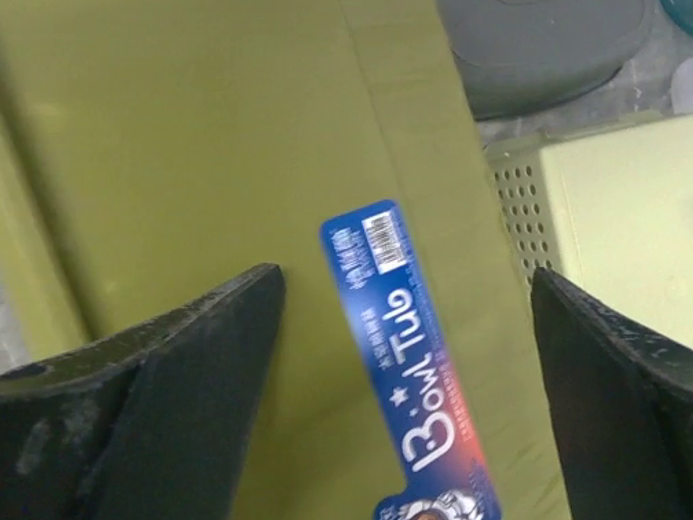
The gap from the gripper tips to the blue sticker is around 79mm.
